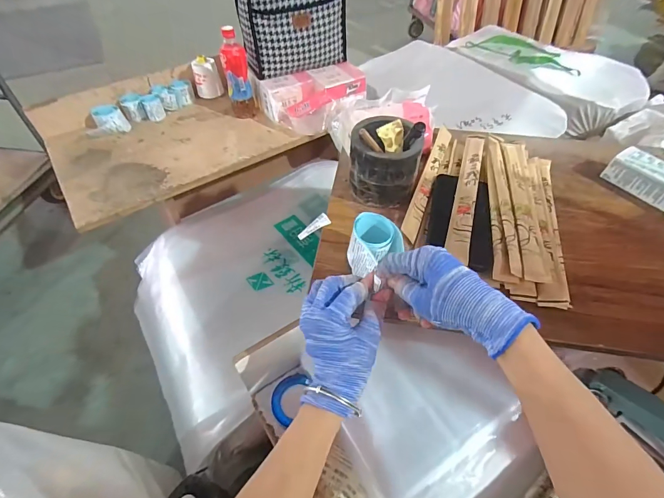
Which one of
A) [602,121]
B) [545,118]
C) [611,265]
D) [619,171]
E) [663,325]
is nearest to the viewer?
[663,325]

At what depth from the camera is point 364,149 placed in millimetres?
457

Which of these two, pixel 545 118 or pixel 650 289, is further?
pixel 545 118

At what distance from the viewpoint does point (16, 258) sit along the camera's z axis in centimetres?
138.9

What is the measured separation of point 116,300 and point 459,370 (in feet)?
3.615

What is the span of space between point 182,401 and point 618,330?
2.239 ft

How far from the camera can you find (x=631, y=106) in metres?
1.358

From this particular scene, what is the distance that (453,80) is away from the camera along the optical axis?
1.357 metres

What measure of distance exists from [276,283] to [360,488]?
43.9cm

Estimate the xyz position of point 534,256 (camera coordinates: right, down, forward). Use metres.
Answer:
(0.244, 0.010, 0.421)

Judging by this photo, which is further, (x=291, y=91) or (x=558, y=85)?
(x=558, y=85)

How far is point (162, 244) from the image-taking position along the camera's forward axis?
0.881 m

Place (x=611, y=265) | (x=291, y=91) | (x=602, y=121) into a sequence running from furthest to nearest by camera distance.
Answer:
1. (x=602, y=121)
2. (x=291, y=91)
3. (x=611, y=265)

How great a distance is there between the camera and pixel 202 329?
690 millimetres

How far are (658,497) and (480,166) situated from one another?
17.54 inches

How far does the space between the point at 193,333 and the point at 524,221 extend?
61.8cm

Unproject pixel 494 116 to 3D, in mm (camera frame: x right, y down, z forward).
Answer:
(577, -471, 1245)

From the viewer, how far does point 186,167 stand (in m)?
0.868

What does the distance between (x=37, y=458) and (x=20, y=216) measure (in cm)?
138.0

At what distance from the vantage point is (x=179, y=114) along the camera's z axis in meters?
1.064

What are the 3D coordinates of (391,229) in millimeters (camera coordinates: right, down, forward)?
(70, -22, 413)

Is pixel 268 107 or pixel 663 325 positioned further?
pixel 268 107

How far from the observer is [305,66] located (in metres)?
0.998
